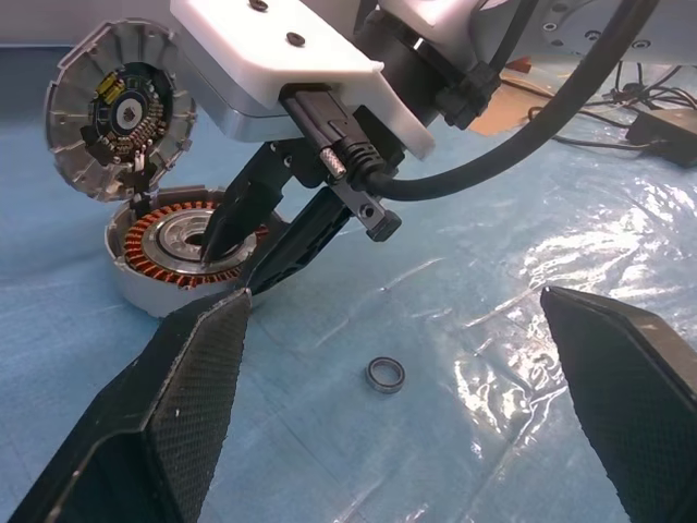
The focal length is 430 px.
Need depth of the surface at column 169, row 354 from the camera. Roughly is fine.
That's 0.07 meters.
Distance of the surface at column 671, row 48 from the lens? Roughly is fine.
Roughly 0.17 meters.
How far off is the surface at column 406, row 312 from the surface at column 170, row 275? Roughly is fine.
They're about 0.14 meters apart.
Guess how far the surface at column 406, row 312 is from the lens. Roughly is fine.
Approximately 0.26 meters.
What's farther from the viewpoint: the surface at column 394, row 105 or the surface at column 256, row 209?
The surface at column 256, row 209 is the farther one.
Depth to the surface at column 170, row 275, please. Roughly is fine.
It's about 0.21 meters away.
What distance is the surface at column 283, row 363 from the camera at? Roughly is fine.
Around 0.21 meters.
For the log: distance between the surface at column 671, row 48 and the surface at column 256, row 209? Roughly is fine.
Approximately 0.19 meters.
